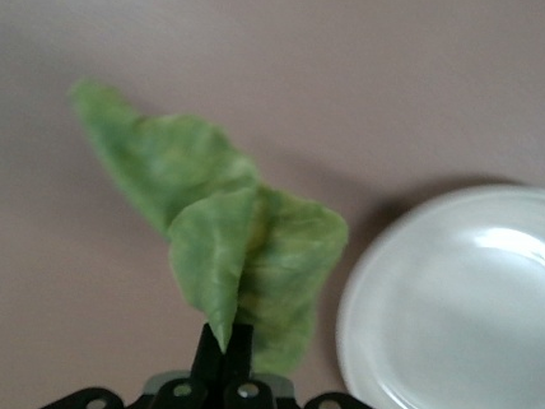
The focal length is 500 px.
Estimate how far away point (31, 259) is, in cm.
35.9
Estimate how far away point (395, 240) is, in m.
0.316
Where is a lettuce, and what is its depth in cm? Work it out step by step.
Pixel: (256, 249)
Edge pixels: (92, 143), (314, 307)
Size in pixels = sqrt((314 - 92)**2 + (307 - 143)**2) = 276 px
True size ~ 8.8 cm
Depth = focal length * true size / size in pixels = 500 * 8.8 / 276 = 15.9 cm
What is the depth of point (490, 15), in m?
0.304
